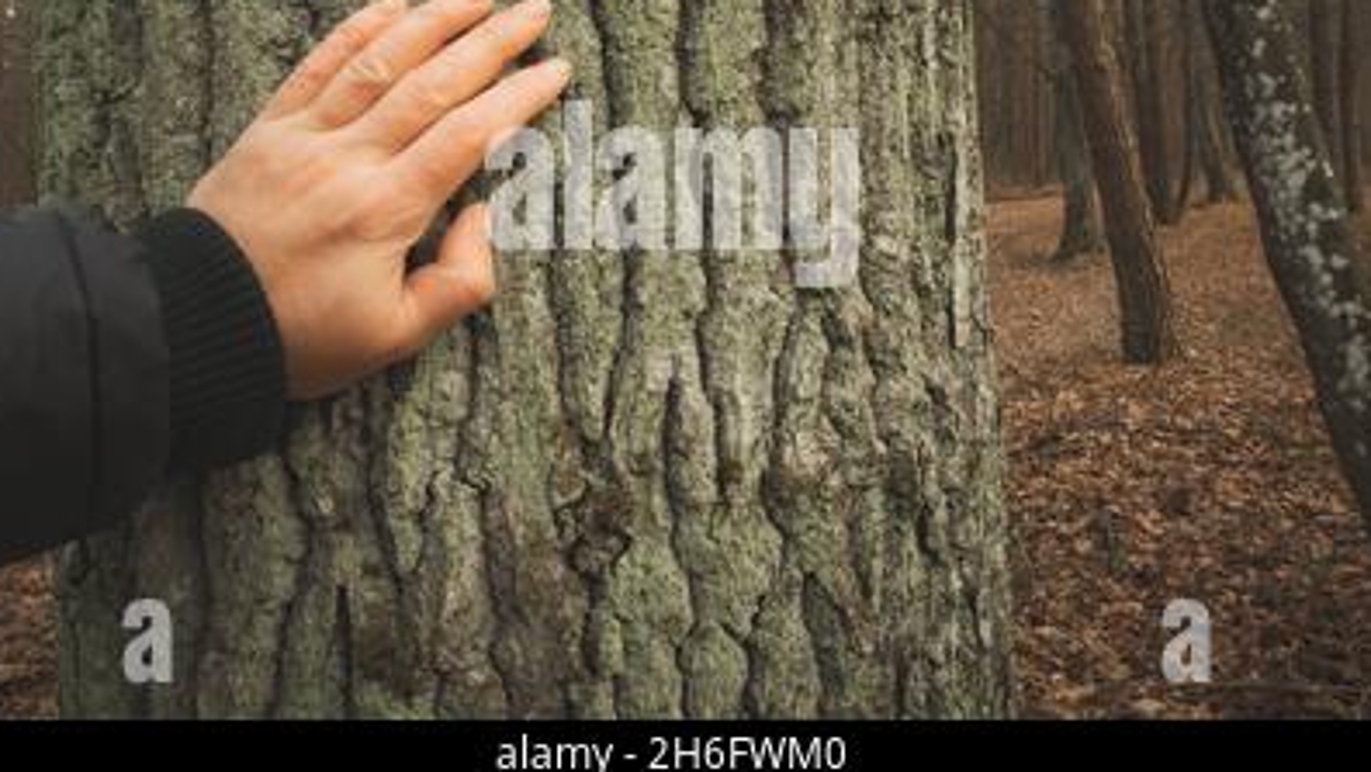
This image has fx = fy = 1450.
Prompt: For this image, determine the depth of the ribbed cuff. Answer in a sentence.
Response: The depth at the ribbed cuff is 560 mm.

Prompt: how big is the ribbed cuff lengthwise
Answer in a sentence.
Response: The longest visible dimension of the ribbed cuff is 100 mm.

